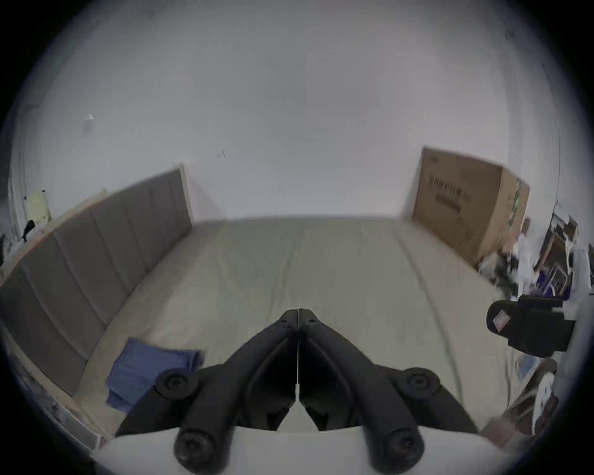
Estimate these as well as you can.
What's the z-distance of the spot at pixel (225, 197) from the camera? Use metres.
0.974 m.
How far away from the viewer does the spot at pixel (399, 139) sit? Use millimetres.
833 mm.
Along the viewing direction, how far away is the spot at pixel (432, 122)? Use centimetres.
75.5 cm.
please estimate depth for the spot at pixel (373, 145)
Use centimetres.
85.8 cm.
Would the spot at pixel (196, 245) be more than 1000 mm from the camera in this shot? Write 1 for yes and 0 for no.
0
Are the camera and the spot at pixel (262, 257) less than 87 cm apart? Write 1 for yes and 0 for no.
1
